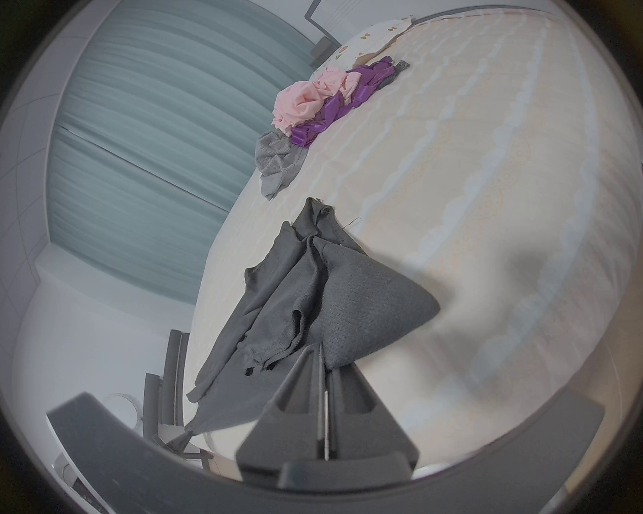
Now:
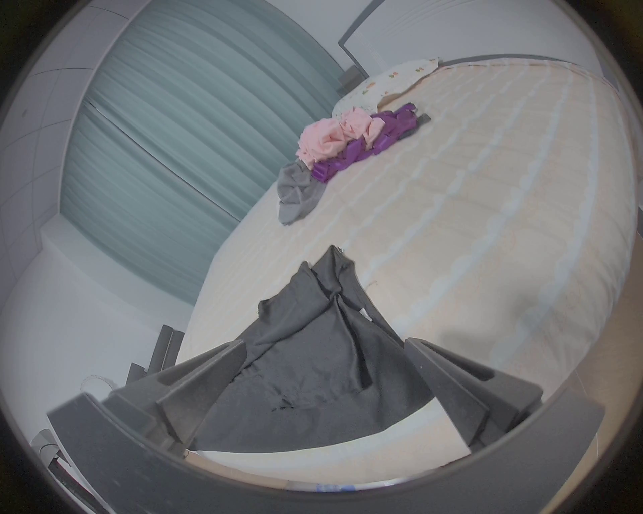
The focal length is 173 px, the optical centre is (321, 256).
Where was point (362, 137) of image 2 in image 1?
[338, 92]
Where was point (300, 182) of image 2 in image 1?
[279, 150]
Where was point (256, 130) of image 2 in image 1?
[233, 116]
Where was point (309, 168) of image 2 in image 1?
[287, 134]
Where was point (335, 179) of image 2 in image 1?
[316, 141]
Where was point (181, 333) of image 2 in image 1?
[188, 334]
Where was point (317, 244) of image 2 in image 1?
[303, 205]
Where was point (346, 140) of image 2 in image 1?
[323, 99]
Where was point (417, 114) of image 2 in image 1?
[395, 64]
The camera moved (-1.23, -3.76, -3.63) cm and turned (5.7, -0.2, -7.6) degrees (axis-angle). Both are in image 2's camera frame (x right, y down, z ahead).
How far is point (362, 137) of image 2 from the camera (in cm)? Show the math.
Match in image 1: (338, 92)
Lens distortion: too large to triangulate
Depth by eye ≈ 37.4 cm
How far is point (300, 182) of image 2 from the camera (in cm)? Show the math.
Match in image 1: (279, 150)
Lens distortion: too large to triangulate
Depth by eye ≈ 44.4 cm
